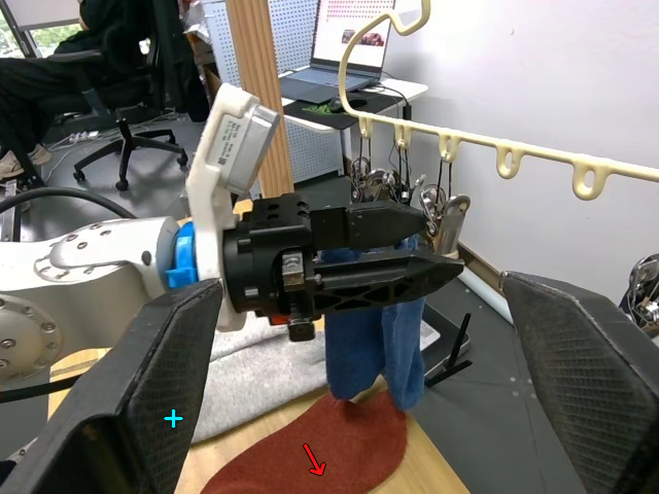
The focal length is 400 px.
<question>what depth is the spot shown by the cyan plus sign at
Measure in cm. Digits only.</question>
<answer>7.2</answer>
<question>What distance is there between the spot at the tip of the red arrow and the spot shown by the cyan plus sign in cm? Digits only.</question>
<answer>28.5</answer>
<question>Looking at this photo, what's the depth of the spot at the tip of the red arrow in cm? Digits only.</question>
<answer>31.3</answer>
